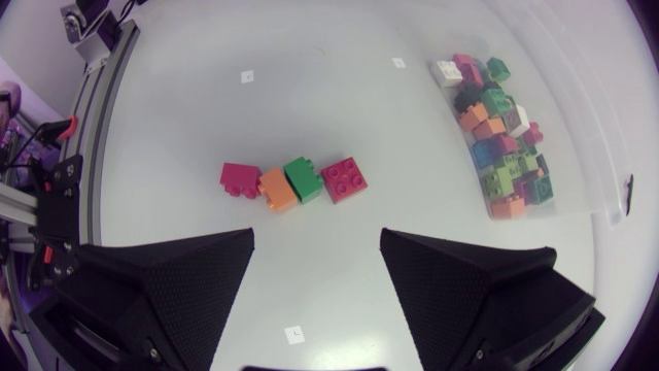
- farther from camera (the point at column 520, row 208 vs the point at column 206, row 271): point at column 520, row 208
- sensor-to-point at column 285, row 261 distance (centimeters): 20
- distance from camera to the point at column 304, row 306 (centimeters): 19
- the point at column 383, row 129 depth value (centimeters): 25
- estimated depth of the point at column 496, row 175 (centimeters): 20
